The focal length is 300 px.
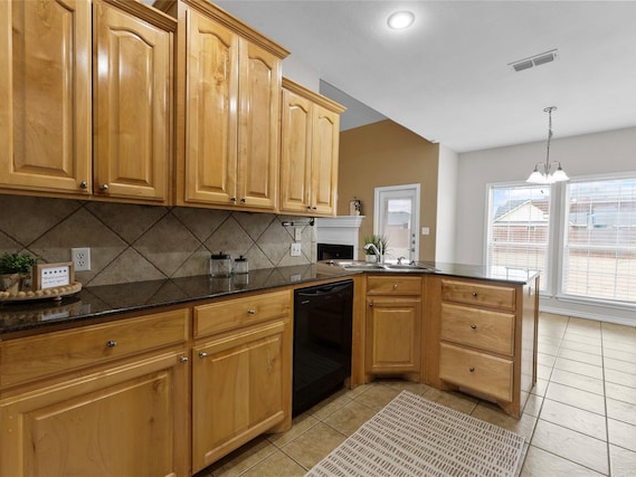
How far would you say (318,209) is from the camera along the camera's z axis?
7.98 ft

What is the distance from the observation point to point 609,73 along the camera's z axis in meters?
2.66

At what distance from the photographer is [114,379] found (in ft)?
3.81

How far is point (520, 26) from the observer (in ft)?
6.96

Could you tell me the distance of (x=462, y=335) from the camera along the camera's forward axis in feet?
7.07

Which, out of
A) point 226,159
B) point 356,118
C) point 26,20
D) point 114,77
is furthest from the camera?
point 356,118

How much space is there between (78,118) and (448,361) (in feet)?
8.57

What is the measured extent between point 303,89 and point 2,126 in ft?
5.41

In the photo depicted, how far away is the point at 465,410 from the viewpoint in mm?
2055

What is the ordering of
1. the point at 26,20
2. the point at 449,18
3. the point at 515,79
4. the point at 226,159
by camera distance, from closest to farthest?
the point at 26,20
the point at 226,159
the point at 449,18
the point at 515,79

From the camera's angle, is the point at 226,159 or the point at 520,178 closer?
the point at 226,159

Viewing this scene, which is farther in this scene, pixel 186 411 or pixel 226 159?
pixel 226 159

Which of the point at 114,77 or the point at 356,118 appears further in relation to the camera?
the point at 356,118

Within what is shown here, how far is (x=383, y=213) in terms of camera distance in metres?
5.62

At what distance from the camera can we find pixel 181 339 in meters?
1.33

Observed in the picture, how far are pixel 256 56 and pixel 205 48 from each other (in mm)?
335

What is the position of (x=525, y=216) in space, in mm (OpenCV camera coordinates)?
(3379, -362, 4784)

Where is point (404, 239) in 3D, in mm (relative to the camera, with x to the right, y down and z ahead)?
(1560, 21, 5388)

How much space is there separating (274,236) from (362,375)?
1.31m

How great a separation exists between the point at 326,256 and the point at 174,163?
452cm

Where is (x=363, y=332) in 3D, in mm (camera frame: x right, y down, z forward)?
(359, 727, 2327)

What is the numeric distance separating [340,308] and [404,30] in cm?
211

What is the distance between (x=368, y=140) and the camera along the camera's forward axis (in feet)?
18.9
